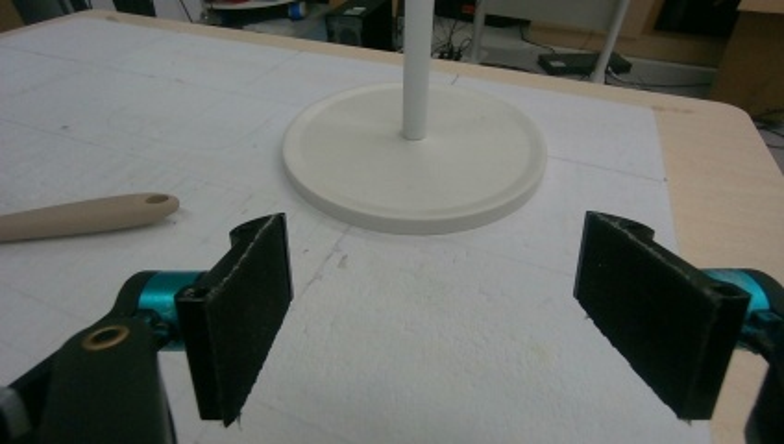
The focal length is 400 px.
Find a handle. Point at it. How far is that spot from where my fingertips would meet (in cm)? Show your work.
Where the fingertips would meet: at (423, 244), depth ≈ 11.2 cm
Handle: at (132, 209), depth ≈ 24.8 cm
Ahead = object depth - fingertip depth = 24.8 - 11.2 = 13.6 cm
Right of the fingertips ≈ -17.0 cm
Down from the fingertips ≈ -1.4 cm
Total distance = √(ahead² + right² + down²) = √(13.6² + (-17.0)² + (-1.4)²) = 21.8 cm
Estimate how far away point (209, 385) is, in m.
0.066
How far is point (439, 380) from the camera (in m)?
0.185
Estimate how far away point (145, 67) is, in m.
0.461
